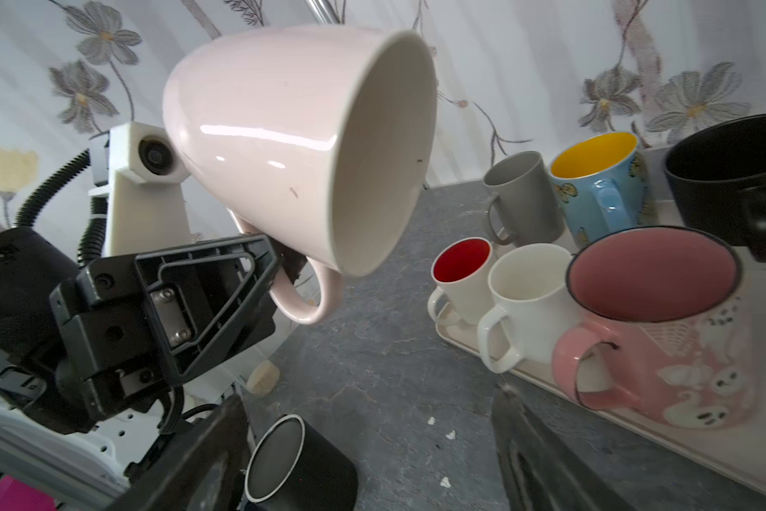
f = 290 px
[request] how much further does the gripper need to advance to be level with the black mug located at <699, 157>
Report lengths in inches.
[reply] Still 8.4 inches.
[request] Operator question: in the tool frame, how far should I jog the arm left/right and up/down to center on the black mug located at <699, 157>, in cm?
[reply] Go 31.7 centimeters to the right and 3.5 centimeters up.
